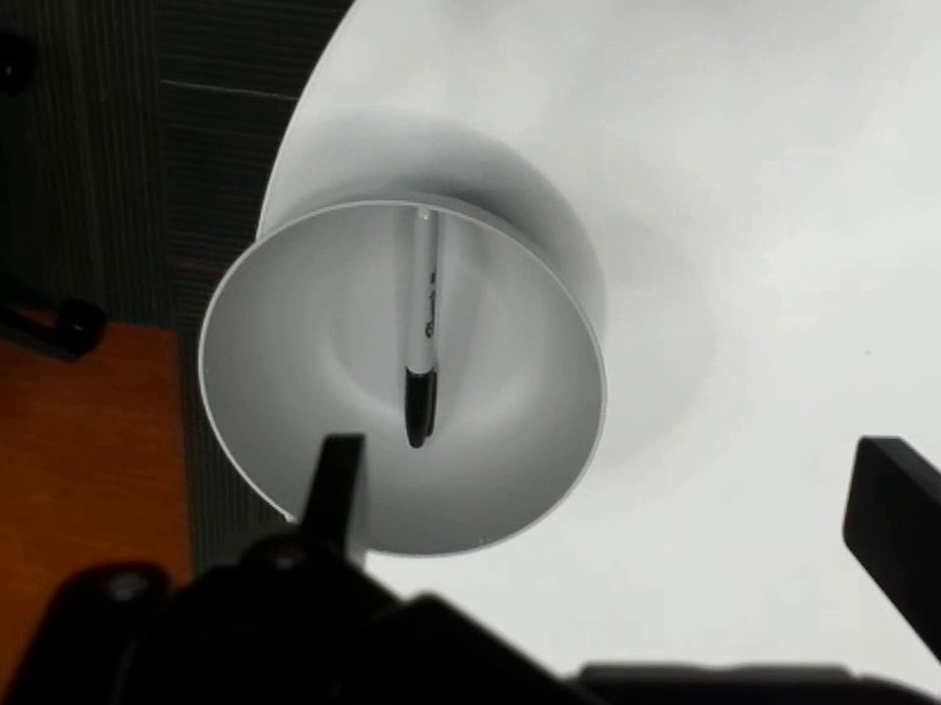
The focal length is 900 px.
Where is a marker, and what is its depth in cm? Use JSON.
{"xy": [424, 305], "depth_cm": 39.4}
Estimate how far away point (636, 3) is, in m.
0.351
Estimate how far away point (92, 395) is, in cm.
140.6
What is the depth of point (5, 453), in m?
1.491
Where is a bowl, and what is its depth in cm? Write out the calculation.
Pixel: (491, 481)
Edge pixels: (400, 200), (400, 554)
Size in the image = 554 − 200 = 354 px
True size ≈ 16.0 cm
Distance = focal length × true size ÷ size in the image = 900 × 16.0 ÷ 354 = 40.7 cm
